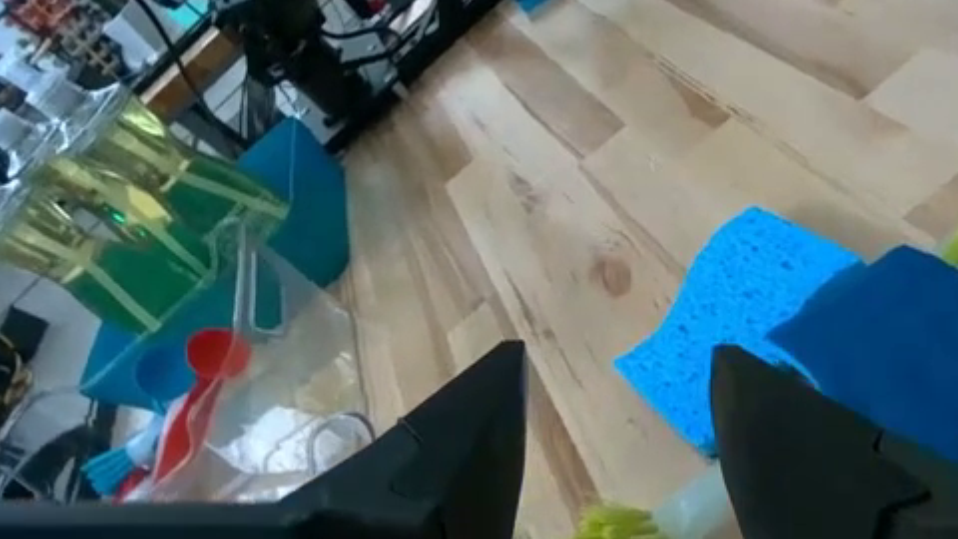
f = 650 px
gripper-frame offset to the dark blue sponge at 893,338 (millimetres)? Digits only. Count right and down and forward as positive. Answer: (100, 44, 104)
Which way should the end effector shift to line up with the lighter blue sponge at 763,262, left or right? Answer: right
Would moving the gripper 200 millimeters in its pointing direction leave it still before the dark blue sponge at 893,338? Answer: no
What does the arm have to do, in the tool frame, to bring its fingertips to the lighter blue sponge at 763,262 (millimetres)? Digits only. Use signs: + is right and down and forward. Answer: (76, 43, 180)
